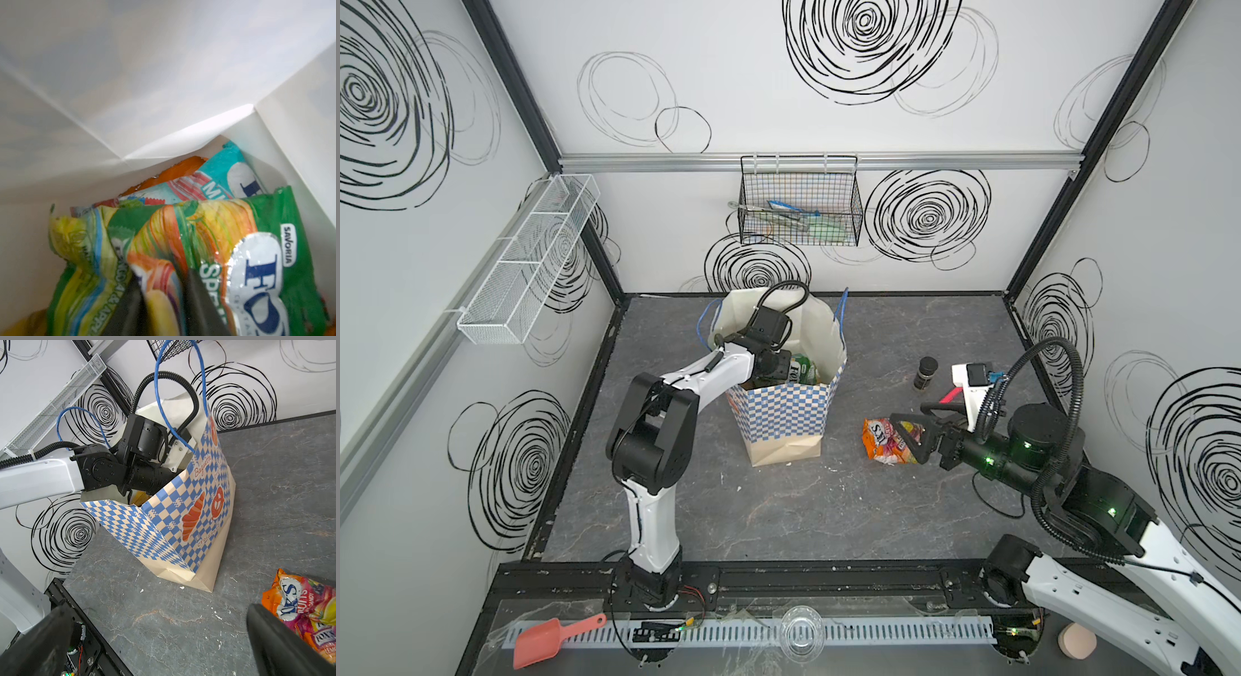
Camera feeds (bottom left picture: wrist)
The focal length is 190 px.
What forward distance along the approach axis separates the fingertips from the fruit-print packet at (332,619) (mm)? Leave out the unit.
88

Do you need to move left to be aligned with the fruit-print packet at (332,619)? Yes or no?
No

The fruit-print packet at (332,619): does the gripper go up or down in its camera picture to point straight at it?
down

